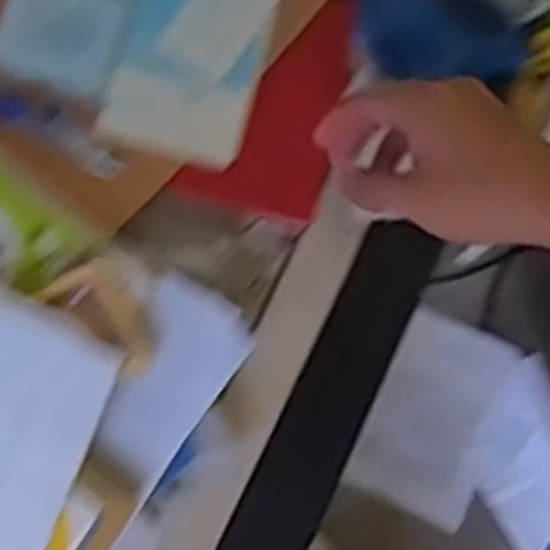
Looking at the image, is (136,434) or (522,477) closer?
(136,434)

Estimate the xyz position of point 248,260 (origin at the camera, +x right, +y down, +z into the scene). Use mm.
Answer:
(-19, -10, 712)

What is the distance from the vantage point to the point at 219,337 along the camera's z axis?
62.9cm

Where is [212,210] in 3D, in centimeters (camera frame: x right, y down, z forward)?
(-4.3, -4.3, 70.8)

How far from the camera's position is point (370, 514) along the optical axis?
1349 mm

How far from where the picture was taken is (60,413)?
566 mm

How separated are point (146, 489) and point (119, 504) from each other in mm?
23

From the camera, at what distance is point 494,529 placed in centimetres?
141.6

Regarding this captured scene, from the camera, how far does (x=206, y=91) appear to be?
70.7 centimetres

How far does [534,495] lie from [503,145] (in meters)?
0.99

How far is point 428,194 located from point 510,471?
97.4cm

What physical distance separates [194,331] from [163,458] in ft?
0.26

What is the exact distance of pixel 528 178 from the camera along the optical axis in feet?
1.63

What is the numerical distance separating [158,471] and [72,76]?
259 mm

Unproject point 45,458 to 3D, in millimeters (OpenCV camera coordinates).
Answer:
(-126, 101, 563)

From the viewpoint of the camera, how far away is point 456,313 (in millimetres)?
1419

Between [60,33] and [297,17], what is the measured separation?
6.44 inches

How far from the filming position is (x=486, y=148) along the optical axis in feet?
1.67

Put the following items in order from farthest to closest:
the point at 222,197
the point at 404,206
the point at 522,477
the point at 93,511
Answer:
the point at 522,477
the point at 222,197
the point at 93,511
the point at 404,206

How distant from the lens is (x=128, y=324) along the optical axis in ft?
1.94

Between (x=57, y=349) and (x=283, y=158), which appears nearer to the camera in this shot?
(x=57, y=349)

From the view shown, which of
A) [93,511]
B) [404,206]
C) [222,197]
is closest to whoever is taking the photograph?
[404,206]

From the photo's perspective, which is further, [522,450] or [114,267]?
[522,450]
